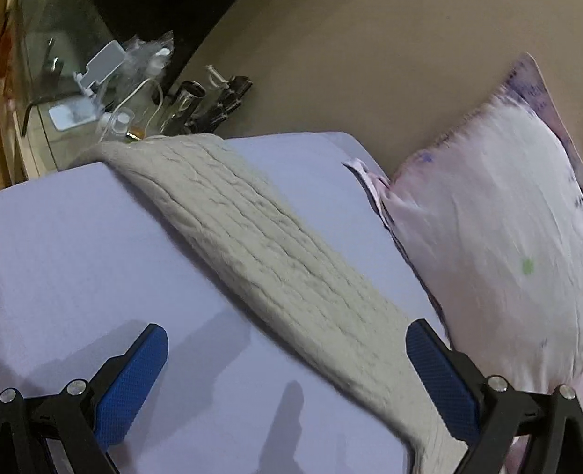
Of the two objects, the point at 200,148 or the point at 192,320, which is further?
the point at 200,148

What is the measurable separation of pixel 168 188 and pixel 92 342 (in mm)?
92

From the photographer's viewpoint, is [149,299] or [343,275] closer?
[149,299]

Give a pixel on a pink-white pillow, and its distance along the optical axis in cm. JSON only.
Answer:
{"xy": [499, 237], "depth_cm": 32.4}

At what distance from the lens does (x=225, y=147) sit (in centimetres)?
21.0

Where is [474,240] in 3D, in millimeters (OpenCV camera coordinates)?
(248, 2, 339)

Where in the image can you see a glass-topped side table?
(54, 77)

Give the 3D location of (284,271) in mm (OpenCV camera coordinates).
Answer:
(-4, 21, 176)

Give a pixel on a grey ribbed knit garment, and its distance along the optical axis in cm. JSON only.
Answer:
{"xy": [269, 260], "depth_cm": 17.2}

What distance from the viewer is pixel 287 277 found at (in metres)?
0.17

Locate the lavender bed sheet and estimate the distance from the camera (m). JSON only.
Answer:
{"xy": [54, 265], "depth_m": 0.101}

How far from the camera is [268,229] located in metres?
0.19

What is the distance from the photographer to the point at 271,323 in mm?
158

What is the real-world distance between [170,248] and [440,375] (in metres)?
0.14

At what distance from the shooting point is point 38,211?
10.5cm

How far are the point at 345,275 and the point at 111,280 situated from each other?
0.528 feet

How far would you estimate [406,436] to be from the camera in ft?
0.58

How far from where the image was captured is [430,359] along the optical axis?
90 mm

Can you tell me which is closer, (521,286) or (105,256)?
(105,256)

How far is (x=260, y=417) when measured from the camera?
129 mm

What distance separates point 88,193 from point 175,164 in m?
0.06
